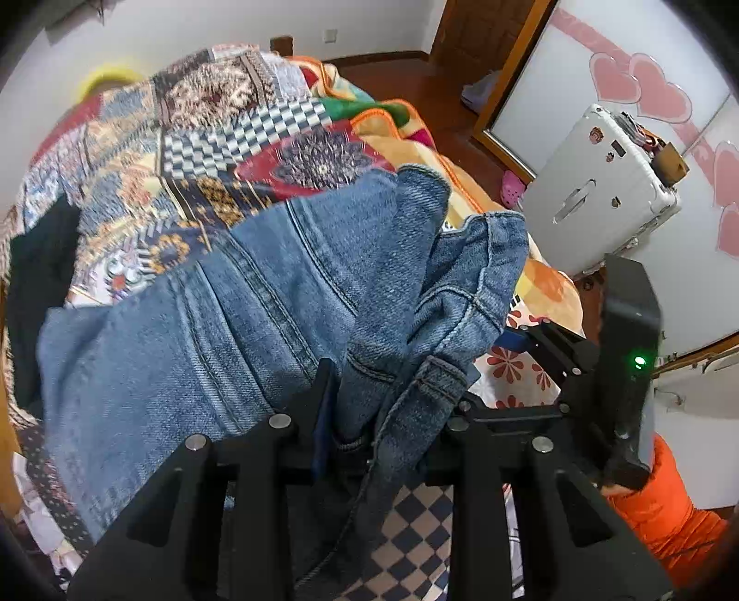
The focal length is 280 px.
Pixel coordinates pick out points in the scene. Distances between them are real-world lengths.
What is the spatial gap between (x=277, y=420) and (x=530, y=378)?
235 mm

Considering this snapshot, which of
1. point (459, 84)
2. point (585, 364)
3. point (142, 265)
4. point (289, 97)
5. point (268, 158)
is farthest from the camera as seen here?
point (459, 84)

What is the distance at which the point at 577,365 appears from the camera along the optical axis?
154 mm

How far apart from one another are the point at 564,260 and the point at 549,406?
91.8cm

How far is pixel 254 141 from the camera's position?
1.073 ft

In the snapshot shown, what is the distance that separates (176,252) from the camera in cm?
21.2

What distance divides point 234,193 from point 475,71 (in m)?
1.99

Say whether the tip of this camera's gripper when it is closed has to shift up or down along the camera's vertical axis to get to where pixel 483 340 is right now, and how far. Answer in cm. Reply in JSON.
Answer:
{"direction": "up", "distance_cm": 2.1}

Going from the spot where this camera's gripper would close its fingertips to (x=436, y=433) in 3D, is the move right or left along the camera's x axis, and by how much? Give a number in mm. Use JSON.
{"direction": "right", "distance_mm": 20}

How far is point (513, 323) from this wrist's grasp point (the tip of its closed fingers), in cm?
18.9

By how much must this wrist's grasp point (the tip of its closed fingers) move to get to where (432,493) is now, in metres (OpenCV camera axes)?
(0.038, 0.082, 0.007)

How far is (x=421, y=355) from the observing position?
0.08m

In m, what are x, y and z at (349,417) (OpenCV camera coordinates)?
(-0.007, 0.040, 0.089)

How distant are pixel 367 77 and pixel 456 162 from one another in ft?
2.79

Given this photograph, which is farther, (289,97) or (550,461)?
(289,97)

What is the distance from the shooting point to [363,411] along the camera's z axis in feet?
0.29

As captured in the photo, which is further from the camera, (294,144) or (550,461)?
(294,144)

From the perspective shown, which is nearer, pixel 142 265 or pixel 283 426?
pixel 283 426

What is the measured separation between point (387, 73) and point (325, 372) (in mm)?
1963

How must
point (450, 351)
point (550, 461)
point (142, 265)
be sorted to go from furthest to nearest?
1. point (142, 265)
2. point (450, 351)
3. point (550, 461)

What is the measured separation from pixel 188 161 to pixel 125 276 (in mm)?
178

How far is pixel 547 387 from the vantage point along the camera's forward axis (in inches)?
8.95

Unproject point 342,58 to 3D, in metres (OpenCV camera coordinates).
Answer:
(-0.173, -1.507, 1.302)

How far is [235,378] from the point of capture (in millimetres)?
125

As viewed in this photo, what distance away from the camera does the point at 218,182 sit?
241 millimetres

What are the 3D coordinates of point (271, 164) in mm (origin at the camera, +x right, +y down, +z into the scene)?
(-114, -156, 292)

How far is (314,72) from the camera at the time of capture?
0.35 m
